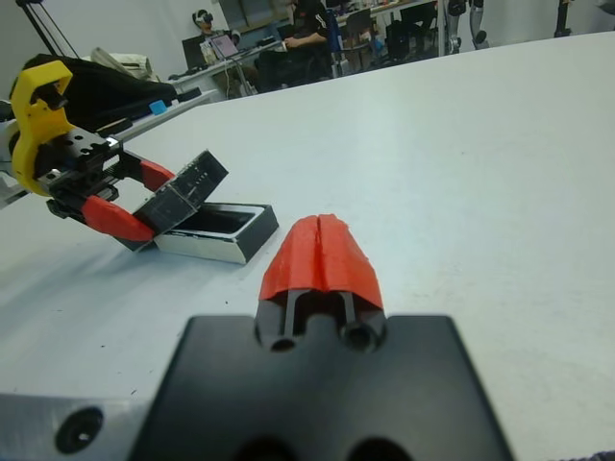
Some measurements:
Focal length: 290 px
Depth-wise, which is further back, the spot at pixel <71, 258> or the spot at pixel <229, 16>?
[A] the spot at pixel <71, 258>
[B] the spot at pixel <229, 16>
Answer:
[B]
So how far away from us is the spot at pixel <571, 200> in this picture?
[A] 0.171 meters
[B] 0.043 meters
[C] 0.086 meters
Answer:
[A]
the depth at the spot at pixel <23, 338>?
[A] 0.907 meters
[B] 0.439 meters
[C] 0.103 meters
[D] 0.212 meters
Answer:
[D]
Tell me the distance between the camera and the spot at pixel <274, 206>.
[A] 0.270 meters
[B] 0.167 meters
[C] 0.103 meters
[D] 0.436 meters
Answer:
[A]
